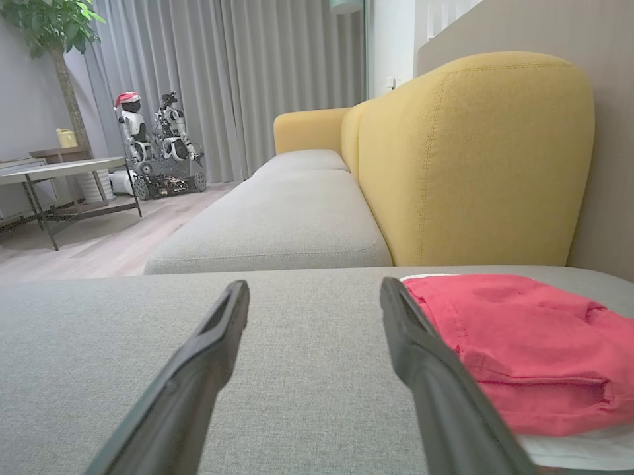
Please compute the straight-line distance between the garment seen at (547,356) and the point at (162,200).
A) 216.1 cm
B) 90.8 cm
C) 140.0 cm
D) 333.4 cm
D) 333.4 cm
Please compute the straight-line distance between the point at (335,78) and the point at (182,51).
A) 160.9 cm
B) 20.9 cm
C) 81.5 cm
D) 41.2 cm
A) 160.9 cm
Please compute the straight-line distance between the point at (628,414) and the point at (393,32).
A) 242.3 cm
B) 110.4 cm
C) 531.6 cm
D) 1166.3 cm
A) 242.3 cm
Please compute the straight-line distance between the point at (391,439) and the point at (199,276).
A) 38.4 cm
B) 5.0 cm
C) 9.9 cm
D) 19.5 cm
A) 38.4 cm
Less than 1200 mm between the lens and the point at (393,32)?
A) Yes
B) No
B) No
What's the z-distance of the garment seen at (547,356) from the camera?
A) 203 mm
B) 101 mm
A) 203 mm
